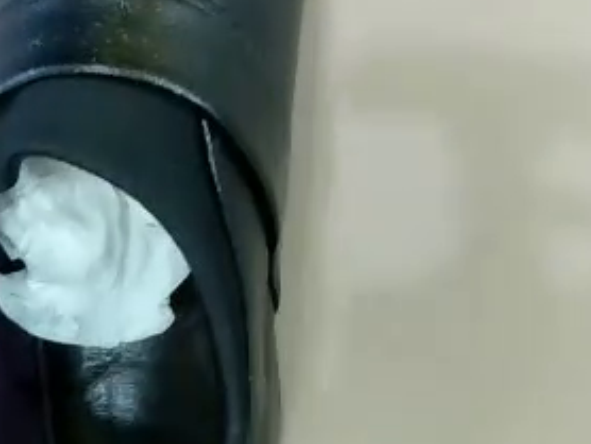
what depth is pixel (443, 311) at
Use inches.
Depth: 8.5 in.
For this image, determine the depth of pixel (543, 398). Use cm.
Estimated at 21.4 cm.
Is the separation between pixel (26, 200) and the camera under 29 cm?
yes
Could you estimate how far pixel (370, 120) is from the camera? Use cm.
Depth: 21.2 cm.
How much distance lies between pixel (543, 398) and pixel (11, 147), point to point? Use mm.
~162 mm
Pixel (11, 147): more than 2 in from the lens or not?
yes
